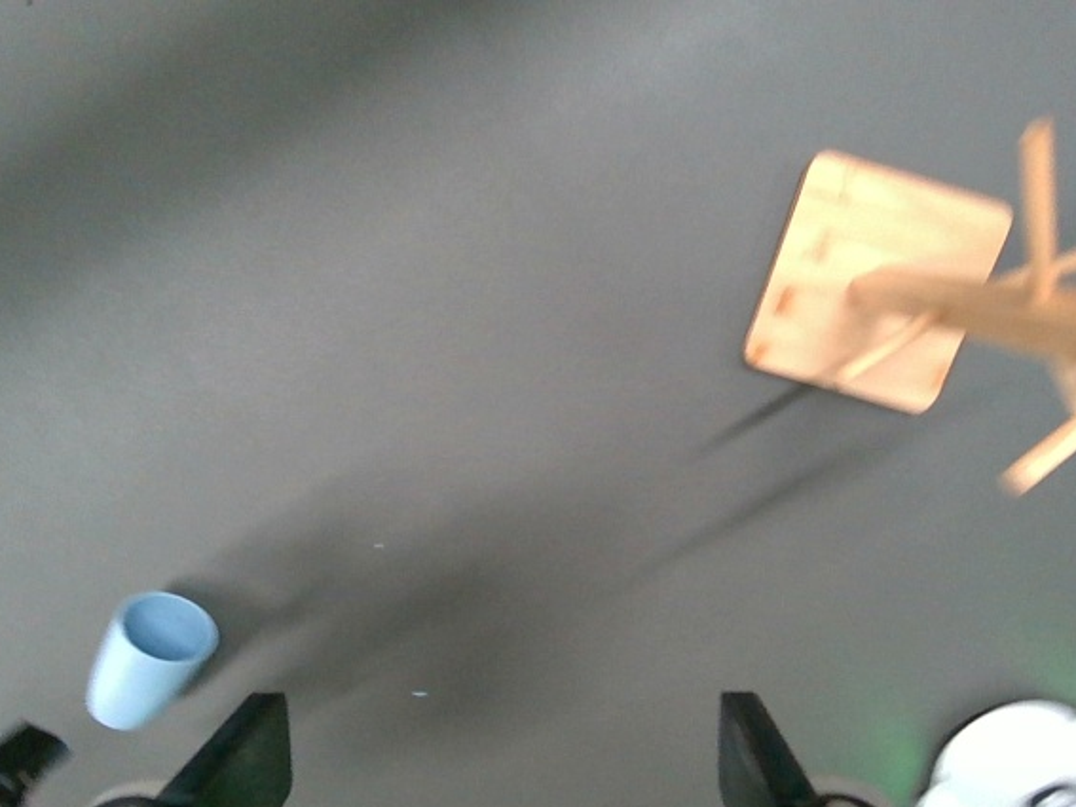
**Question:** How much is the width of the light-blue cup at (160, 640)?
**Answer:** I'd say 3.1 in.

